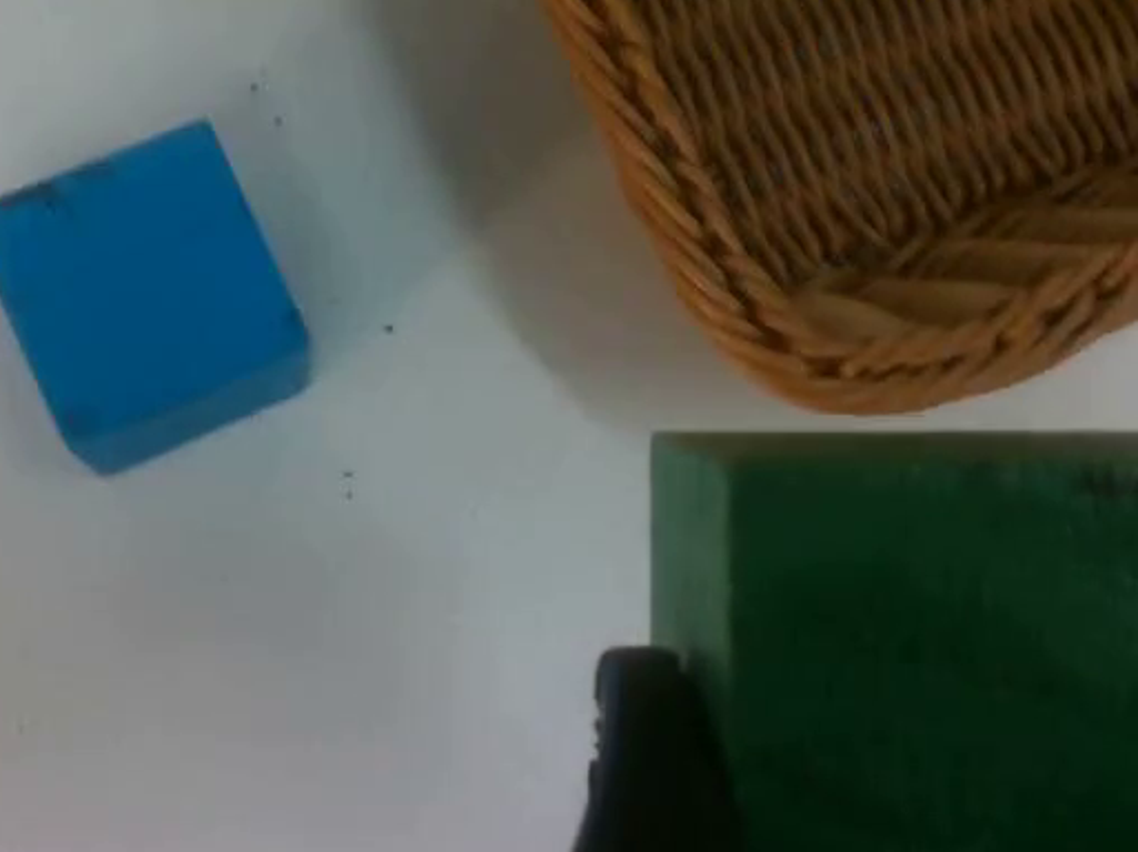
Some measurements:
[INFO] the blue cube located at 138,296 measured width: 5 centimetres.
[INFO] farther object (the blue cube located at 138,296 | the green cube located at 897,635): The blue cube.
